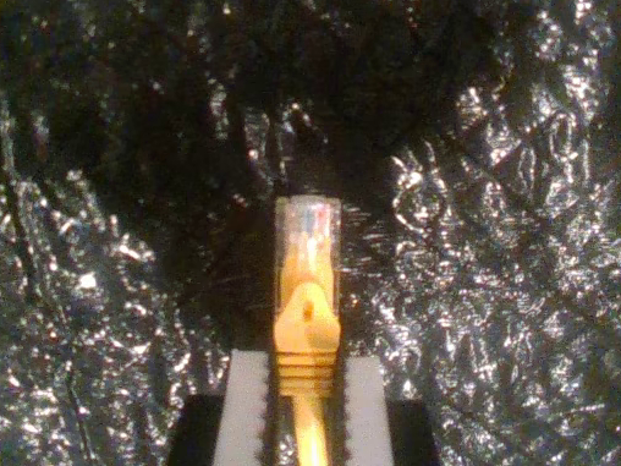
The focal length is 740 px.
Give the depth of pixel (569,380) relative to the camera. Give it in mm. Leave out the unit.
166
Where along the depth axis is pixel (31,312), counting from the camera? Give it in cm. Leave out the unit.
13.5
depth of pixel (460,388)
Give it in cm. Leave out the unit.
16.3
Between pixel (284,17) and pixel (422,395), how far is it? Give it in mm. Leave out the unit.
88
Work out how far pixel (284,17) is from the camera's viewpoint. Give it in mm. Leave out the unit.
116
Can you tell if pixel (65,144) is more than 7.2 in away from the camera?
No
